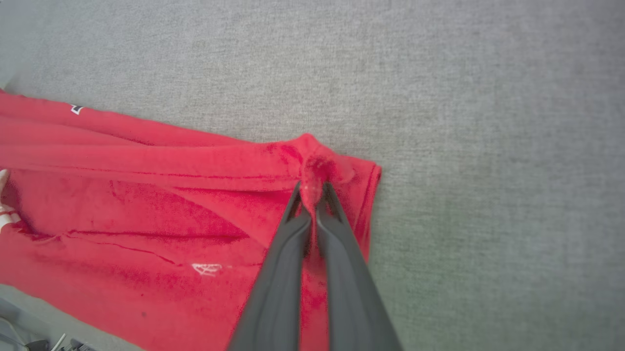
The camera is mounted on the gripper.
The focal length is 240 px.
Question: Guess how far the point at 513,127 is from the lens. Answer in m. Answer in JSON.
Answer: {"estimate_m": 0.111}

Question: Estimate how far from the lens the point at 458,40 is. Answer in m. Answer in JSON.
Answer: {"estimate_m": 0.125}

Question: What's the camera's distance to the point at 493,227? Answer in m. Answer in JSON.
Answer: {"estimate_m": 0.107}

Question: Please report how much more distance separates the camera from the point at 190,284 than from the point at 507,194. Answer in m. Answer in JSON.
Answer: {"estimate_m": 0.030}

Question: camera to the point at 205,153 distance pls
Answer in m. Answer in JSON.
Answer: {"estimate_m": 0.131}

Question: Need depth of the point at 473,66 from the camera. Answer in m. Answer in JSON.
Answer: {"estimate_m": 0.121}

